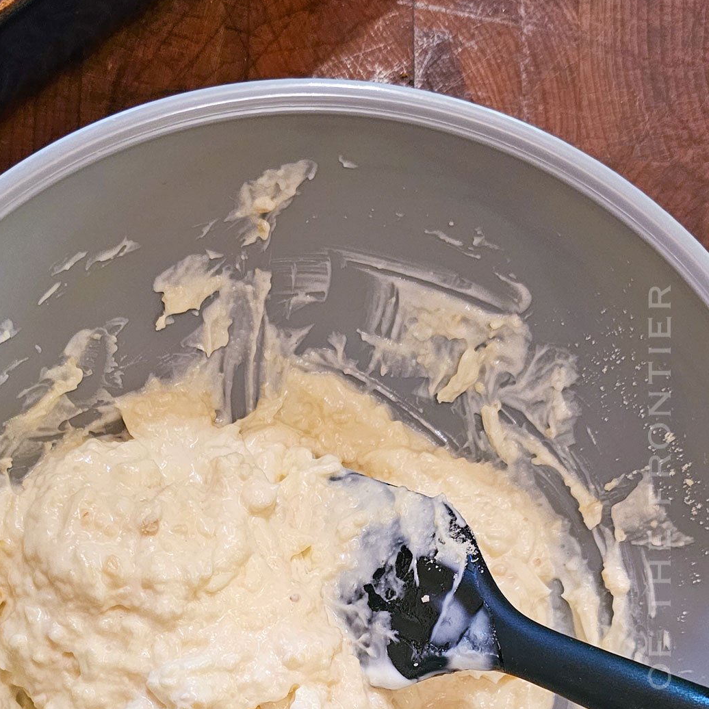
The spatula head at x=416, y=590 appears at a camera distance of 35.9 cm.
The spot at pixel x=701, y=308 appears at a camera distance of 33.0 cm.
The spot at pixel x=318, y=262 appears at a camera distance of 36.4 cm.
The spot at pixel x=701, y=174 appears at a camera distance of 38.4 cm.
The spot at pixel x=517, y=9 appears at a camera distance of 38.2 cm.
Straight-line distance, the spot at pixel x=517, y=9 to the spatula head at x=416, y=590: 18.5 cm.
